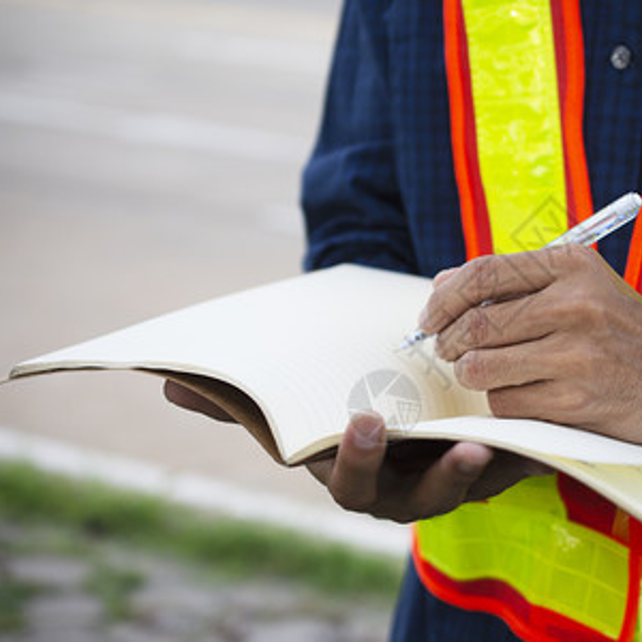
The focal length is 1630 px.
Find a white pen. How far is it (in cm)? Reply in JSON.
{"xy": [574, 236], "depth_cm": 72.8}
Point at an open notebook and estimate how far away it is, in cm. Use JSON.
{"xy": [416, 394], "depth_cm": 74.5}
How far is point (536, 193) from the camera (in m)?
0.793
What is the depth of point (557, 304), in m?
0.687
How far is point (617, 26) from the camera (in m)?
0.782
